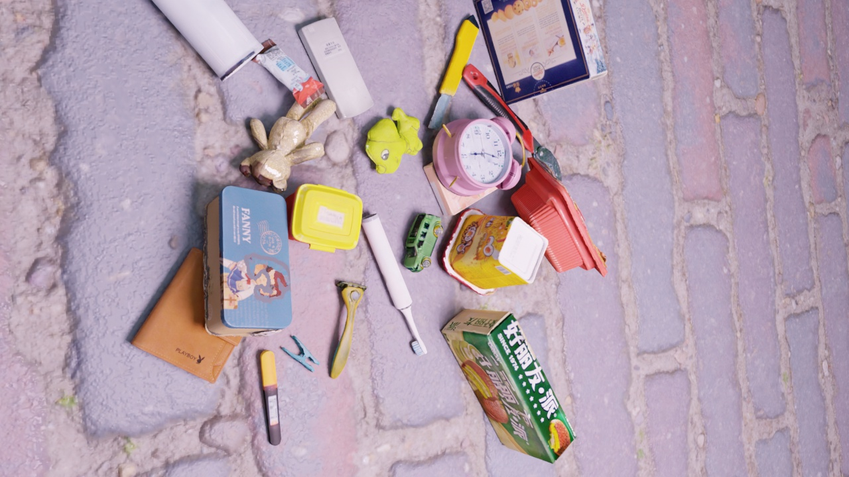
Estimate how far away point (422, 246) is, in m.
0.873
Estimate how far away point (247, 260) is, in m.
0.691
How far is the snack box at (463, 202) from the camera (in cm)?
95.9
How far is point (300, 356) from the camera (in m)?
0.794
